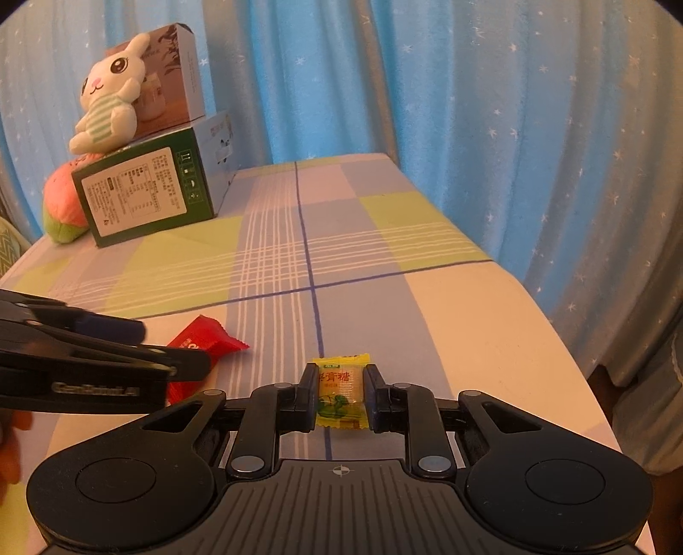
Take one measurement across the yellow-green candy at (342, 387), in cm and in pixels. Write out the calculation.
Physical size ≈ 3.4 cm
Endpoints: (341, 356), (344, 429)
Apparent size = √((344 − 341)² + (429 − 356)²) = 73 px
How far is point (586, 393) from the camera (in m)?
0.16
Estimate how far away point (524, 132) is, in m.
0.52
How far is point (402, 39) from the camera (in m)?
0.46
